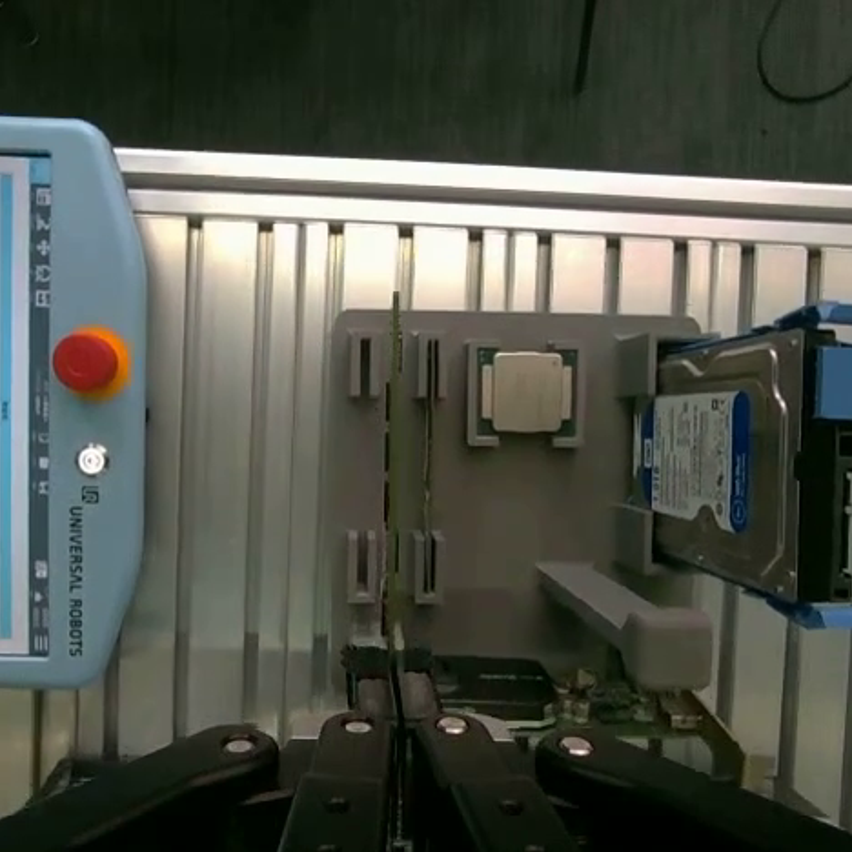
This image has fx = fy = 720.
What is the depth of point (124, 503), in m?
0.37
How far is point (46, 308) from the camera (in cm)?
36.8
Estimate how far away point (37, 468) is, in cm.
37.3
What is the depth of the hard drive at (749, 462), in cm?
29.6
